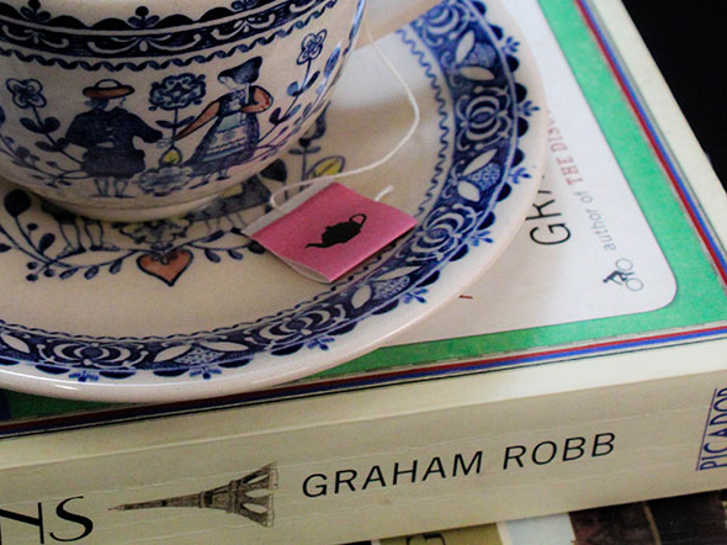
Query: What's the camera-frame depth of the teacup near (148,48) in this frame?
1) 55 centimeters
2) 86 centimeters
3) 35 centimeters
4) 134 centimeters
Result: 3
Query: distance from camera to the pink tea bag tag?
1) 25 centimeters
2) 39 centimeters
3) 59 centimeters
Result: 2
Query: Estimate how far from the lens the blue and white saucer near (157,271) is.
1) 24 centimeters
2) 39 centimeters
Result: 2
